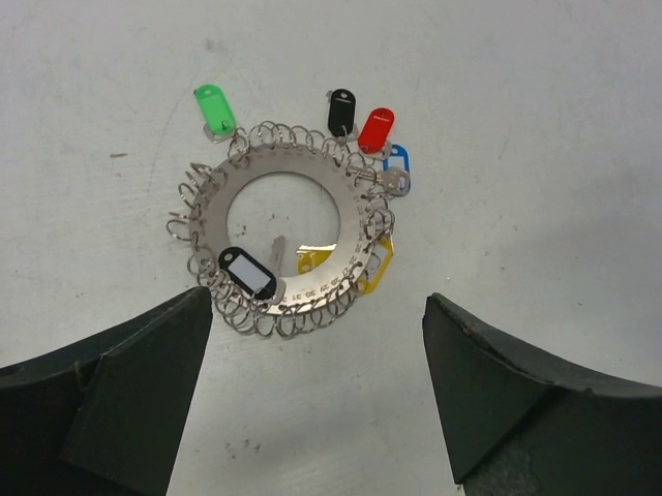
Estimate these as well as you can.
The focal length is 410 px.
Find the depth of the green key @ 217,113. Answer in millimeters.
It's roughly 325 mm from the lens.
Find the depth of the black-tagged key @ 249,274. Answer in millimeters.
It's roughly 291 mm from the lens.
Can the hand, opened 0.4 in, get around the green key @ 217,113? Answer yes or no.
No.
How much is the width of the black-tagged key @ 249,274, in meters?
It's about 0.021 m across.
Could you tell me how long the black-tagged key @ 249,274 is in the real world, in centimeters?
Around 4.8 cm long.
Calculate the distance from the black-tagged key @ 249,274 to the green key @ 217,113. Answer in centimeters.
Straight line: 13.6 cm.
